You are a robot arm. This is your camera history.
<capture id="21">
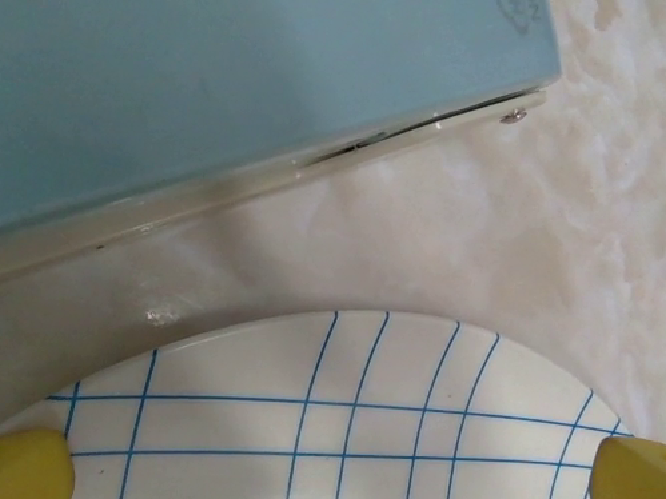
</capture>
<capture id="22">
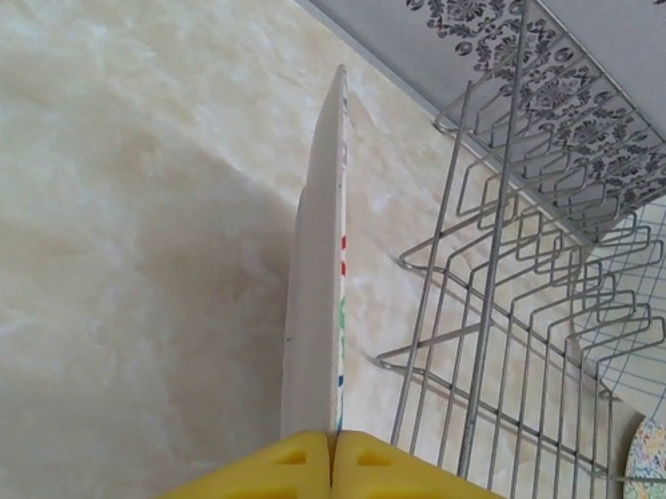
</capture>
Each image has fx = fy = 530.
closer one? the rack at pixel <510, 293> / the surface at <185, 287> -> the surface at <185, 287>
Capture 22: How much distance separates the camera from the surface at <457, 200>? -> I'd say 0.464 m.
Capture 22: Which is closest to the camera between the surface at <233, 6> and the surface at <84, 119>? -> The surface at <84, 119>, it seems.
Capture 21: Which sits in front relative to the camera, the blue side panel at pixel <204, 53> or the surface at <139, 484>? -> The blue side panel at pixel <204, 53> is in front.
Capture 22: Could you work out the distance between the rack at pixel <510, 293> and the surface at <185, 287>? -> Roughly 0.303 m in a straight line.
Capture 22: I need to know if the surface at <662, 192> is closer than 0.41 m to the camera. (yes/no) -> no
